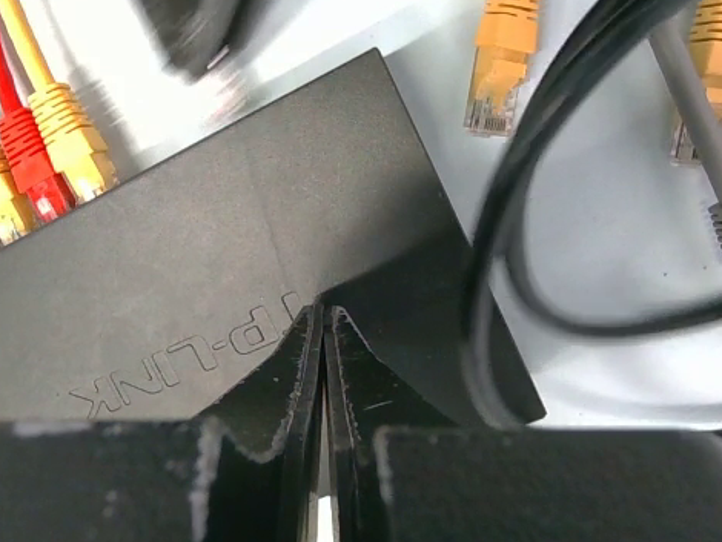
<question>Checking: how far is point (318, 321) from my camera right now? (in cm) Just the number.</question>
<answer>13.5</answer>
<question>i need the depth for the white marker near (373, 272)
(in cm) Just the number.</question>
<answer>Not in frame.</answer>
<question>Find the switch. Give the pixel, then the depth in cm.</question>
<answer>(183, 278), 14.9 cm</answer>
